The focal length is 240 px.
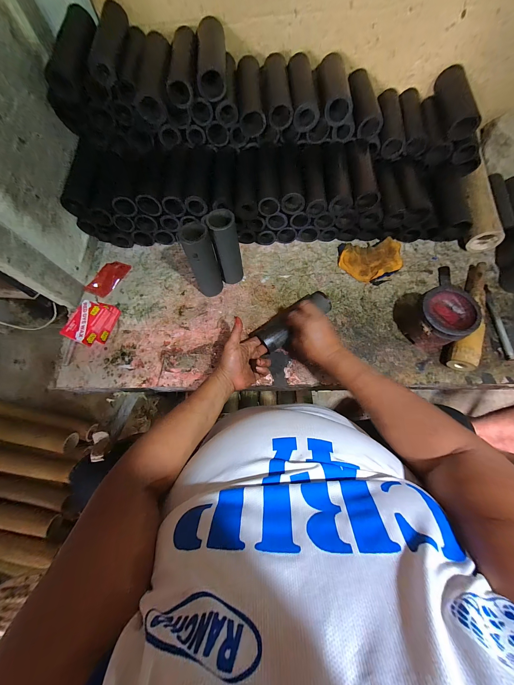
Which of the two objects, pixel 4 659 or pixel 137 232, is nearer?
pixel 4 659

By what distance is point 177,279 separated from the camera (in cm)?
64.3

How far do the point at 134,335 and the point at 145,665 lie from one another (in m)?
0.541

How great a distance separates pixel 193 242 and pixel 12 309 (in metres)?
1.132

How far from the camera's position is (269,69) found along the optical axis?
1.833 feet

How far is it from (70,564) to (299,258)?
67.5 cm

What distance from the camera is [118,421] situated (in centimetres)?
57.6

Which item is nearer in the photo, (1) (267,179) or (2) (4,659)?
(2) (4,659)

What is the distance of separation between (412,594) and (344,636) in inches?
2.22

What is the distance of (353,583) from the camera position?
0.187 m

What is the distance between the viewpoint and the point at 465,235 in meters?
0.617

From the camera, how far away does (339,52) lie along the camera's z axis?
22.58 inches

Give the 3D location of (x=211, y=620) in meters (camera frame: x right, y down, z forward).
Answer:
(-0.031, 0.191, 0.168)

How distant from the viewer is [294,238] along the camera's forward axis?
0.658 metres

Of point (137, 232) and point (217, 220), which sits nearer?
point (217, 220)

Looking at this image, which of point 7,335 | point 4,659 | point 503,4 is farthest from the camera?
point 7,335

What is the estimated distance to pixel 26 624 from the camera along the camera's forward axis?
201mm

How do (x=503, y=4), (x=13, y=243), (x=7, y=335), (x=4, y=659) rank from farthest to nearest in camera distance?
1. (x=7, y=335)
2. (x=503, y=4)
3. (x=13, y=243)
4. (x=4, y=659)

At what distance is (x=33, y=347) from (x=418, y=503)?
1487 millimetres

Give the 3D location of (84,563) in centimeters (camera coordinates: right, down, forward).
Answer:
(-16.9, 21.7, 24.0)

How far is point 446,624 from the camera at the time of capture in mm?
156

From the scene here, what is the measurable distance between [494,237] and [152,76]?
32.74 inches

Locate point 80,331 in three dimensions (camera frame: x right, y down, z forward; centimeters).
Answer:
(-38.2, -2.4, 52.9)
